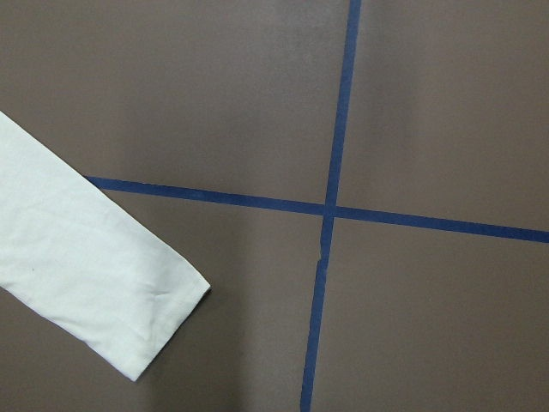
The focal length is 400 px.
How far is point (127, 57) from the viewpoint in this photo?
0.360 m

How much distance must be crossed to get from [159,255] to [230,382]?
132 millimetres

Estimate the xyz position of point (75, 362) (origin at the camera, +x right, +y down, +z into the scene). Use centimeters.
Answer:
(-18.5, 14.6, 36.6)

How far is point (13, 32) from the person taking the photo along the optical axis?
36.3 centimetres

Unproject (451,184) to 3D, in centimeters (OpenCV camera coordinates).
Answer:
(15.6, -1.8, 35.1)

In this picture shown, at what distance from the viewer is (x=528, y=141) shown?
1.141 feet

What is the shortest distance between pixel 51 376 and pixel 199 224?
0.198m

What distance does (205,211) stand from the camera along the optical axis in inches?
14.18

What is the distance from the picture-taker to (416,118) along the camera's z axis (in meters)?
0.351

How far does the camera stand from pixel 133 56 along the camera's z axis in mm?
360

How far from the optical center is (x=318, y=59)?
353 millimetres

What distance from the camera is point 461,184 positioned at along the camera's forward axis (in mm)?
350

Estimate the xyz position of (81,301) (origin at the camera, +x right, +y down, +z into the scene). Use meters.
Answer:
(-0.176, 0.088, 0.361)

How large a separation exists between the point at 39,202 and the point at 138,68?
0.154 metres

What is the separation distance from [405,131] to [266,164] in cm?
12.6

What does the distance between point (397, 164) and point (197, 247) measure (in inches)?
7.65

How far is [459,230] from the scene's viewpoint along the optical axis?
35.2cm

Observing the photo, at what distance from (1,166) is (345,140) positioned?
0.316 meters
